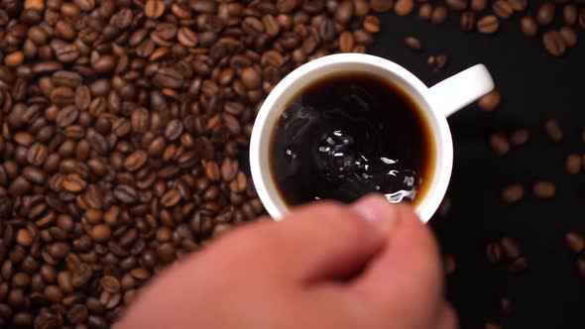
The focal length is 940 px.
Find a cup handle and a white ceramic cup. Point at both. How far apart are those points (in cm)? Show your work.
Cup handle: pixel (461, 89), depth ~ 40.7 cm
White ceramic cup: pixel (393, 73), depth ~ 40.6 cm
Gap across the image ~ 3.1 cm
Depth gap = 40.7 - 40.6 = 0.1 cm
Straight-line distance = sqrt(gap across the image**2 + depth gap**2) = sqrt(3.1**2 + 0.1**2) = 3.1 cm
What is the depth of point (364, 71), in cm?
41.4
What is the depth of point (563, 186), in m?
0.481
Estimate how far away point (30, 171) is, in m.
0.476
